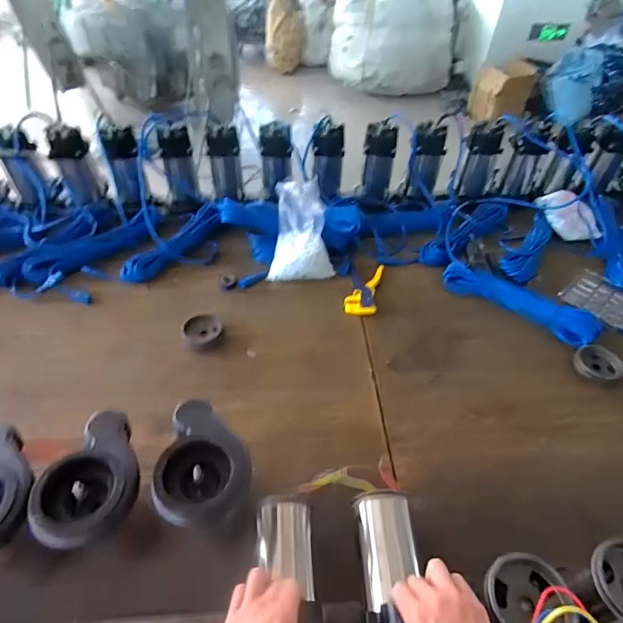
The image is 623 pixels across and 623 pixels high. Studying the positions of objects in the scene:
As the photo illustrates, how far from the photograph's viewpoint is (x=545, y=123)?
121.2 centimetres

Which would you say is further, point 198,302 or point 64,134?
point 64,134

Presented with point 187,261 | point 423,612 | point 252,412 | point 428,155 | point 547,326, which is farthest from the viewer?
point 428,155

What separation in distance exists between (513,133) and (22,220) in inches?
55.22

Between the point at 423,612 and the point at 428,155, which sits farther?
the point at 428,155

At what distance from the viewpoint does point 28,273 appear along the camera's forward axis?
3.418ft

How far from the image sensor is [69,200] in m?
1.274

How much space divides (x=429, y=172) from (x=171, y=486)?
1.102 metres

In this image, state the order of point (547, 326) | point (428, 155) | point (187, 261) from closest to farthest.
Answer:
point (547, 326) → point (187, 261) → point (428, 155)

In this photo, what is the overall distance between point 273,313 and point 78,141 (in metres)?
0.736

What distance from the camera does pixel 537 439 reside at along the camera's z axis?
2.603ft

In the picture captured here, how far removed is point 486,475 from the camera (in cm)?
73.7

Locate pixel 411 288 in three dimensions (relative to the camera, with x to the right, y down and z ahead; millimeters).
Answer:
(248, -58, 1072)

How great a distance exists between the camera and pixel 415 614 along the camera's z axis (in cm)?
43.0

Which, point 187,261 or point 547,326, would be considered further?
point 187,261

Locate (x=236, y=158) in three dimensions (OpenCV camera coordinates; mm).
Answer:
(-209, -426, 1204)

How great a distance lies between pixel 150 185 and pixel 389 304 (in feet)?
2.622

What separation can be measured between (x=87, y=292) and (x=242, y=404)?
1.641 ft

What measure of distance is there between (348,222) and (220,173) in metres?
0.417

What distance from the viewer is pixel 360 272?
110.7cm

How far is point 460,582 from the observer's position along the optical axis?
46.4cm

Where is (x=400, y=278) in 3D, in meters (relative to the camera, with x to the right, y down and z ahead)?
(0.226, -0.085, 1.097)

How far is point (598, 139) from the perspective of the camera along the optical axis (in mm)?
1234
